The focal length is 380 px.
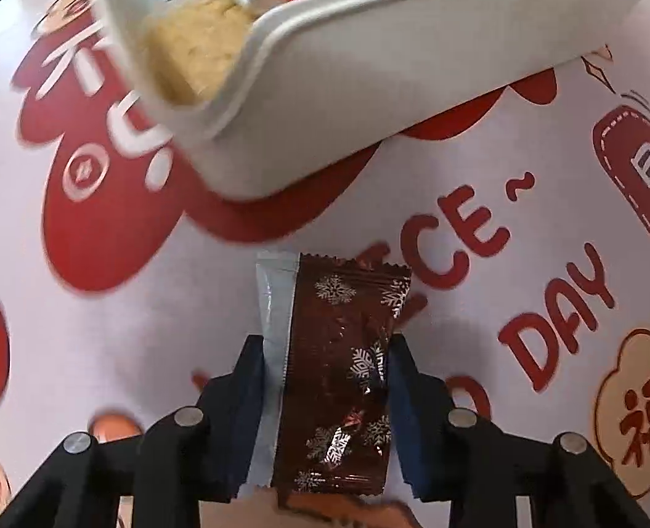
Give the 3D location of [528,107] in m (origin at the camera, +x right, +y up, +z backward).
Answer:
(0.108, 0.081, -0.167)

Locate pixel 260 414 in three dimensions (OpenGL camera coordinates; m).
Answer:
(-0.019, -0.045, -0.106)

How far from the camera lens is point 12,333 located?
0.411ft

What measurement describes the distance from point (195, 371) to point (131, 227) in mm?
65

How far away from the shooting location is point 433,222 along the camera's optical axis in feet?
0.475

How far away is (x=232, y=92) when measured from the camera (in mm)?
78

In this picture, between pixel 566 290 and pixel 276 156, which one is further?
pixel 566 290

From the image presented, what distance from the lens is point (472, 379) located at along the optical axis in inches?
5.00

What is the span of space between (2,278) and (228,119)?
0.479 ft

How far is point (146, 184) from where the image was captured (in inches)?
5.80

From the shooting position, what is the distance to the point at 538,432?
0.394 ft

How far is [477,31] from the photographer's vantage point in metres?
0.104

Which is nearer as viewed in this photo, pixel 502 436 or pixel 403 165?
pixel 502 436

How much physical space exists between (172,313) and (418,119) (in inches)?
5.04

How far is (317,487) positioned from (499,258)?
0.357ft

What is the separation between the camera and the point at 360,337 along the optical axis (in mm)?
116

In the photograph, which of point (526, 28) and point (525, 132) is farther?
point (525, 132)

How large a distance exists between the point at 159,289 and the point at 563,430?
17.0 centimetres

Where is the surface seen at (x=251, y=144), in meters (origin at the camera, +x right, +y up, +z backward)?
(-0.020, 0.033, -0.100)

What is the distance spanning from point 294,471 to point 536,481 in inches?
2.94

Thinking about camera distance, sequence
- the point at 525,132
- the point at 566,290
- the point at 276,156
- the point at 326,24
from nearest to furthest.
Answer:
1. the point at 326,24
2. the point at 276,156
3. the point at 566,290
4. the point at 525,132

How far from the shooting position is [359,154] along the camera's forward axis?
0.153 metres

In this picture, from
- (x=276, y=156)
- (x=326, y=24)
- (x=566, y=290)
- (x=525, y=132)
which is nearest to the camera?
(x=326, y=24)
